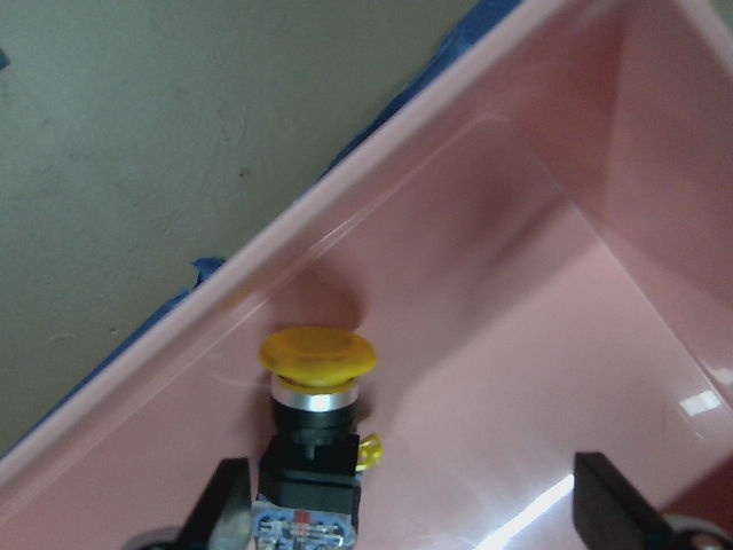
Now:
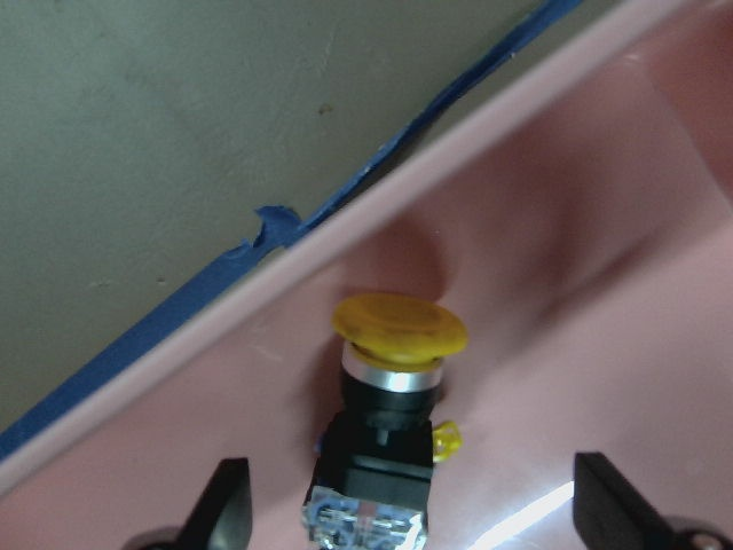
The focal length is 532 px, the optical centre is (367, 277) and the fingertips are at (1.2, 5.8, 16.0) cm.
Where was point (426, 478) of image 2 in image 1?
[352, 485]
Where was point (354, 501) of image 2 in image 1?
[290, 511]
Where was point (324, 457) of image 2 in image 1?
[261, 475]
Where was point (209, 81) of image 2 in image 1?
[142, 156]
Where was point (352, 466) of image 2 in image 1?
[284, 480]
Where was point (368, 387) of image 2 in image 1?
[292, 410]
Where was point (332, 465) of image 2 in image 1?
[268, 481]
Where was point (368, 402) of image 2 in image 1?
[293, 423]
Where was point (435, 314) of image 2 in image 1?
[348, 341]
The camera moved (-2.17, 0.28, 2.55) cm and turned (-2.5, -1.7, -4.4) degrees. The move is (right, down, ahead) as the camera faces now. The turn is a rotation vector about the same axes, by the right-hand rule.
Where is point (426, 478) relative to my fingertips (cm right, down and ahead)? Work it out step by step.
Same point in image 1: (352, 485)
Lens distortion: small
With the camera's turn undone = (352, 485) rotated by (2.5, 1.7, 4.4) degrees = (353, 457)
Parallax in x = 353 - 426 = -73 px
Pixels from centre = 353 - 367 = -14 px
Depth = (focal length · move right - pixels from centre · move ahead) / parallax = (532 · (-2.17) - (-14) · 2.55) / (-73) = (-1154.44 - (-35.7)) / (-73) = -1118.74 / (-73) = 15.3 cm
Right of the camera = (x - centre x) · depth / focal length = (426 - 367) · 15.3 / 532 = 1.7 cm
Down from the camera = (y - centre y) · depth / focal length = (478 - 277) · 15.3 / 532 = 5.8 cm
From the fingertips = (right, down, depth) - fingertips = (1.7, 5.8, 15.3) - (1.2, 5.8, 16.0) = (0.5, 0.0, -0.7) cm
Would closing now pinch that exact spot? yes
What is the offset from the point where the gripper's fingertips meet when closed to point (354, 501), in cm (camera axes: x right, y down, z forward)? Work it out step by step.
Same point in image 1: (290, 511)
Lens distortion: small
With the camera's turn undone = (290, 511) rotated by (2.5, 1.7, 4.4) degrees = (291, 477)
Parallax in x = 291 - 354 = -63 px
Pixels from centre = 291 - 367 = -76 px
Depth = (focal length · move right - pixels from centre · move ahead) / parallax = (532 · (-2.17) - (-76) · 2.55) / (-63) = (-1154.44 - (-193.8)) / (-63) = -960.64 / (-63) = 15.2 cm
Right of the camera = (x - centre x) · depth / focal length = (354 - 367) · 15.2 / 532 = -0.4 cm
Down from the camera = (y - centre y) · depth / focal length = (501 - 277) · 15.2 / 532 = 6.4 cm
From the fingertips = (right, down, depth) - fingertips = (-0.4, 6.4, 15.2) - (1.2, 5.8, 16.0) = (-1.6, 0.6, -0.8) cm
Would closing now pinch that exact spot? yes
